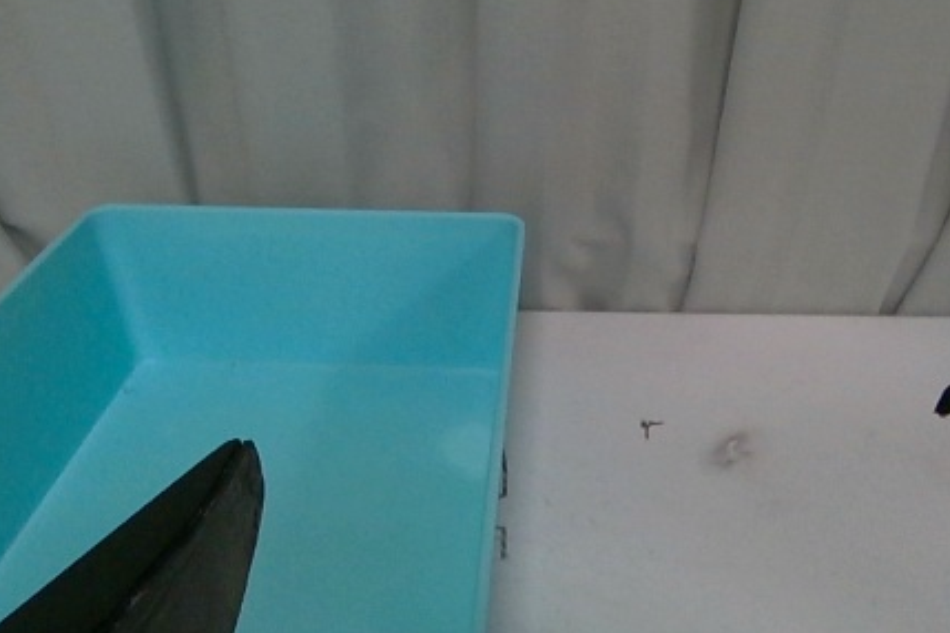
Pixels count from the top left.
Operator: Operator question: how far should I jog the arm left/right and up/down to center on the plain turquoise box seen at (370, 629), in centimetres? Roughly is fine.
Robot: 7 left, 25 down
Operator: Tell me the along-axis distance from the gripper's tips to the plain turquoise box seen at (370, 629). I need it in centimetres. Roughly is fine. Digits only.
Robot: 17
